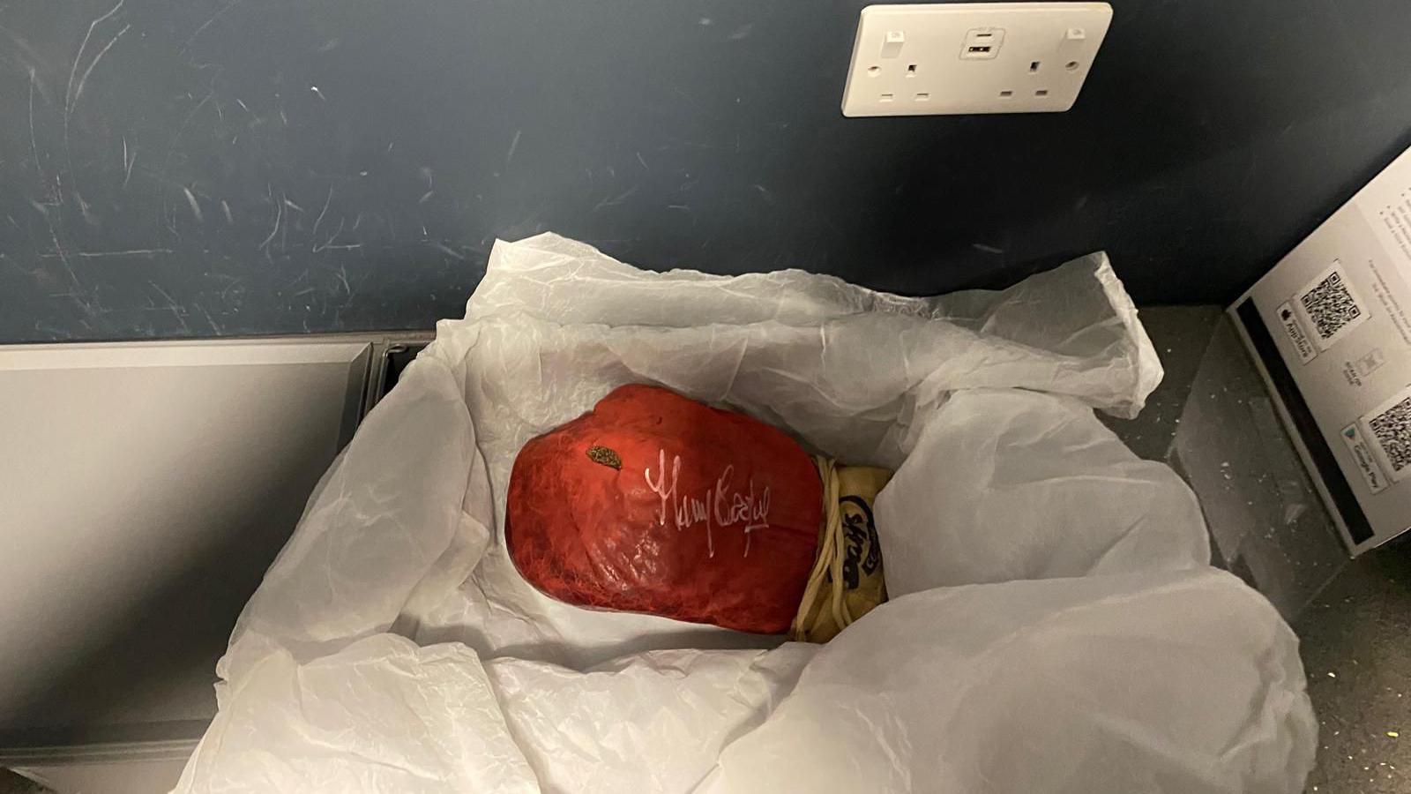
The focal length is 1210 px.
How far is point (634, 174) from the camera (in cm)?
72.4
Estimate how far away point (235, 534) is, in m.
0.759
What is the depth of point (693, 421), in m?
0.762
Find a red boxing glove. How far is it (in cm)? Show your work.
Pixel: (667, 513)
Opposite edges: (511, 488), (816, 535)
Span in pixels = √((816 - 511)² + (535 - 488)²) = 309 px
Physical span ≈ 19.0 cm
Depth = focal length × physical span / span in pixels = 1210 × 19.0 / 309 = 74.4 cm
